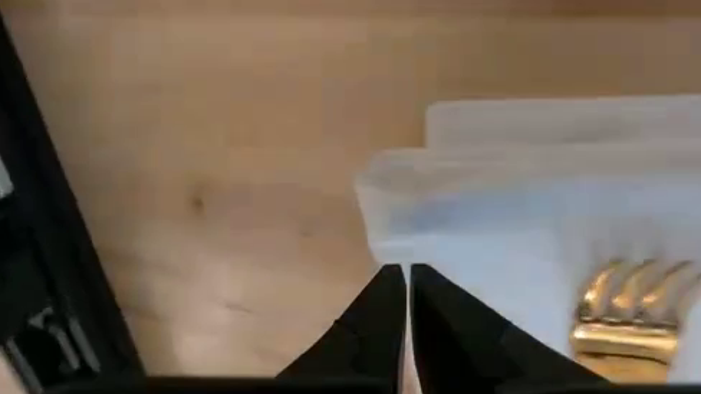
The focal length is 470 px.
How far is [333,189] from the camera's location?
14.4cm

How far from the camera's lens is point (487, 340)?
6.8cm

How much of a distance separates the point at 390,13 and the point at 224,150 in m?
0.071

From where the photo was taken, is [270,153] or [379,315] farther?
[270,153]

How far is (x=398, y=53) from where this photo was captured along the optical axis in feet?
0.386

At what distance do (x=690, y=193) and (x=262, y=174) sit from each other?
0.116 metres

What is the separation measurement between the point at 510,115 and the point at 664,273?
2.11 inches

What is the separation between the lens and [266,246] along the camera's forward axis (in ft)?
0.553

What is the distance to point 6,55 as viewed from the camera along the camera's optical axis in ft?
0.523

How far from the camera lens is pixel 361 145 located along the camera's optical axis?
0.134 meters

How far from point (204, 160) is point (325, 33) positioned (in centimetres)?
6.4

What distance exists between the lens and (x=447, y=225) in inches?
5.10

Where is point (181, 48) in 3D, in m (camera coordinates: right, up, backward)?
(-0.051, 0.045, -0.139)

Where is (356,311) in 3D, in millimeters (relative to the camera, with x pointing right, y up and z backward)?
(1, -19, -78)

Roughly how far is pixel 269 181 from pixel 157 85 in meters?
0.047

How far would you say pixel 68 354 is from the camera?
0.222 meters

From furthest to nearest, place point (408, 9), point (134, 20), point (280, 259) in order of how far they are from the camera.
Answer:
point (280, 259) → point (134, 20) → point (408, 9)

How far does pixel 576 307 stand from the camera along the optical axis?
0.124 m

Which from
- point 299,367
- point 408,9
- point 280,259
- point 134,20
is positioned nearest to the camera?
point 299,367

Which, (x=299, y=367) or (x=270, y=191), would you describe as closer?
(x=299, y=367)

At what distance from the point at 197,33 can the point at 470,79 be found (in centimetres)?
7.9

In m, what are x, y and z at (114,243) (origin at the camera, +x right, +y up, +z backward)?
(-0.102, -0.020, -0.199)
